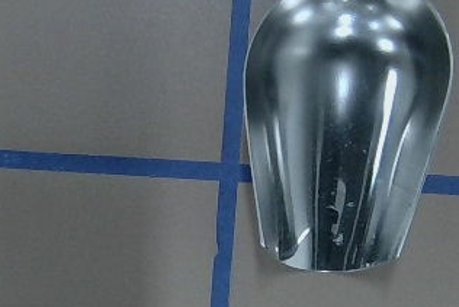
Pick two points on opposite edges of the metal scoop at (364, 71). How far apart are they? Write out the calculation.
Real size ≈ 9.9 cm
Edges: (246, 71), (452, 71)
Size in the image = 452 − 246 = 206 px
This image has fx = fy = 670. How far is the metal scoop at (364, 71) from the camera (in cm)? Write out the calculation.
Distance from the camera = focal length × real size / size in the image = 670 × 9.9 / 206 = 32.2 cm
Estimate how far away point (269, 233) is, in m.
0.34
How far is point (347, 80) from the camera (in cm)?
32.5
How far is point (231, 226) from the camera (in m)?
0.36
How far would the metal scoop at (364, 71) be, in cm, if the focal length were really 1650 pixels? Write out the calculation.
Distance from the camera = focal length × real size / size in the image = 1650 × 9.9 / 206 = 79.3 cm
